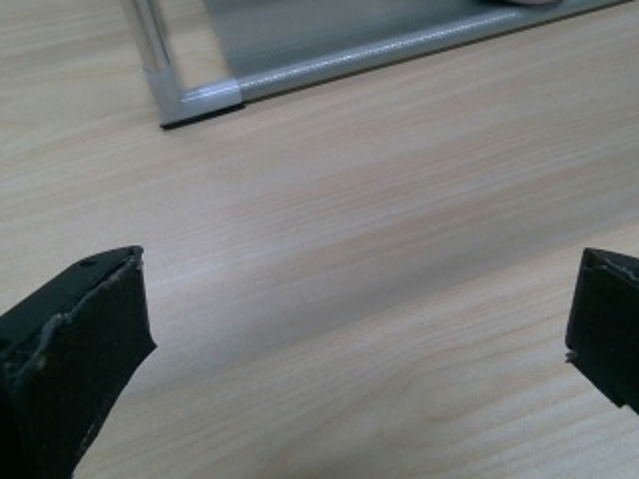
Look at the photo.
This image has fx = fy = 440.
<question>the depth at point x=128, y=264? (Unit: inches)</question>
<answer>3.3</answer>
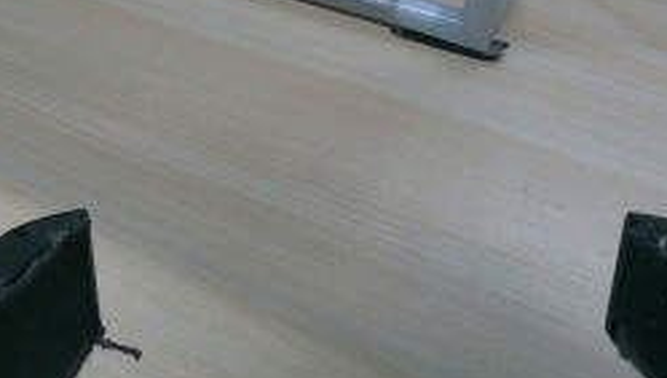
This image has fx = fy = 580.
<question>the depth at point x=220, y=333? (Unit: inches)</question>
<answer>6.4</answer>
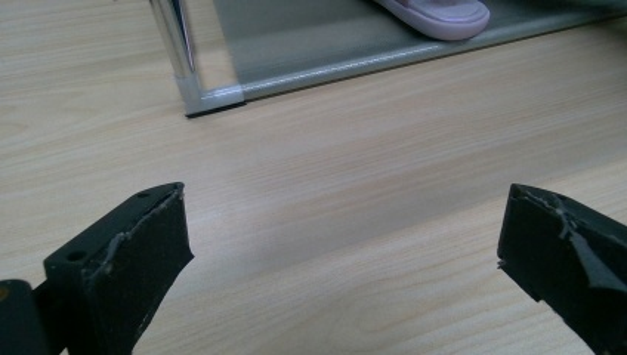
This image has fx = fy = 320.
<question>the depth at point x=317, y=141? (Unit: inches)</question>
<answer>7.4</answer>
